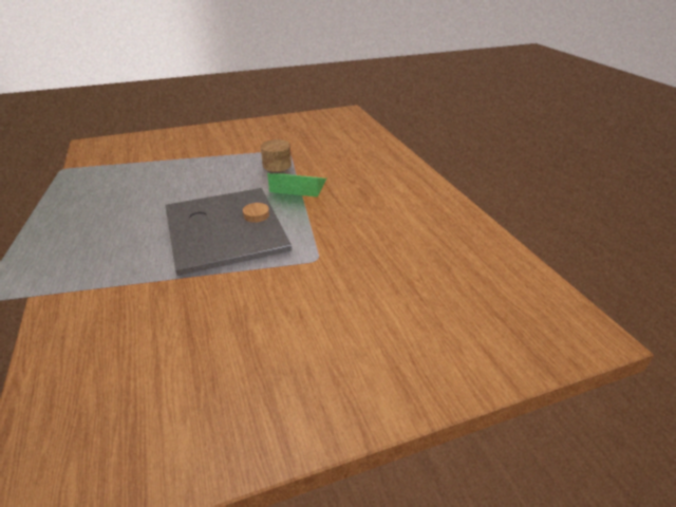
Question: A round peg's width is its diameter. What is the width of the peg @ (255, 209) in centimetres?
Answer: 3.8

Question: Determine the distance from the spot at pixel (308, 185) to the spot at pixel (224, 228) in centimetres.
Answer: 16.1

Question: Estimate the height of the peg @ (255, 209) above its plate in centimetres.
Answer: 1.1

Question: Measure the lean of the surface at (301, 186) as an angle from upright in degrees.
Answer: 0

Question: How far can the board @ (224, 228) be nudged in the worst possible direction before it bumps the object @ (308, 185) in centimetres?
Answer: 1.1

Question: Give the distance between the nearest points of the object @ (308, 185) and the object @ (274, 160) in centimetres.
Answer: 0.8

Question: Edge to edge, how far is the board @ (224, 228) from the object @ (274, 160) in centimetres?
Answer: 7.7

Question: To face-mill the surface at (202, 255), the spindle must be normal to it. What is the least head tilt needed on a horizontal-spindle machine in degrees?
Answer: 90

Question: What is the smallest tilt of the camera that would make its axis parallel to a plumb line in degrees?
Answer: 54

